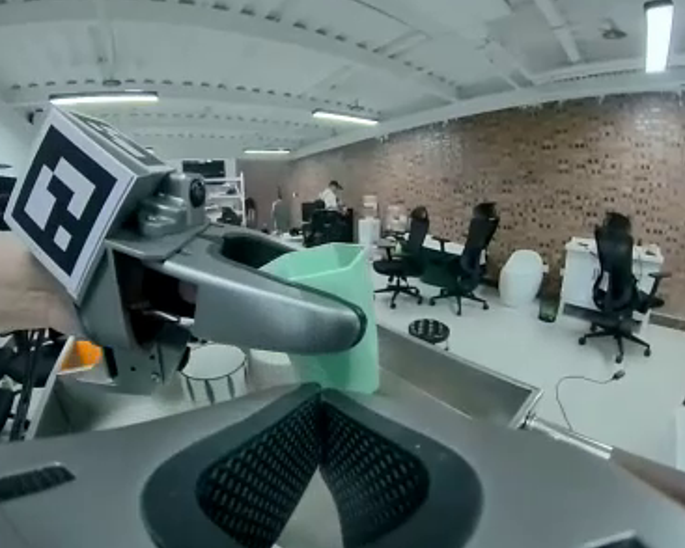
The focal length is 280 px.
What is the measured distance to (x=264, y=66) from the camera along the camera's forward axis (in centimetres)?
278.1

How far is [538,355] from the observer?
2206 mm

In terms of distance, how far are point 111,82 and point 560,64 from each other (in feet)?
17.409

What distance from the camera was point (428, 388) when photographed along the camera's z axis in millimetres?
366

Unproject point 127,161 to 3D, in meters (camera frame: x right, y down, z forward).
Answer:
(-0.095, -0.049, 0.099)

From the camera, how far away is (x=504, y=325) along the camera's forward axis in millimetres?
2775

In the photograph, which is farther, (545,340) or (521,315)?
(521,315)

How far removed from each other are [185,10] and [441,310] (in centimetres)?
384.6

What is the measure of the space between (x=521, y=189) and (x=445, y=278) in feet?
5.329

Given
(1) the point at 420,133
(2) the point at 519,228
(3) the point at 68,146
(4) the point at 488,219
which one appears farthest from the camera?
(1) the point at 420,133

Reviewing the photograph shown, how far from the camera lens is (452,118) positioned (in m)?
3.761

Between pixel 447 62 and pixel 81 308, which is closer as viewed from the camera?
pixel 81 308

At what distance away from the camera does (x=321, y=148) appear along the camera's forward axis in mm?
5575

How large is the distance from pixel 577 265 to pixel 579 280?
0.548 feet

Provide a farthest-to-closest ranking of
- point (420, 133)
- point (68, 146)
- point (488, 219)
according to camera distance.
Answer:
point (420, 133)
point (488, 219)
point (68, 146)

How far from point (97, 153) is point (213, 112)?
16.841 feet

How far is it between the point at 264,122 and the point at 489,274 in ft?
14.791

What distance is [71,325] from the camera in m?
0.113

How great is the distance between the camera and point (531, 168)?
10.325 ft

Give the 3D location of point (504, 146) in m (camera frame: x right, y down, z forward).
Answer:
(2.224, -1.684, 3.327)

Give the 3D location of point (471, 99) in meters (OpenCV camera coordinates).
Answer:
(1.893, -2.464, 3.449)

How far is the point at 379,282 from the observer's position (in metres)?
3.986
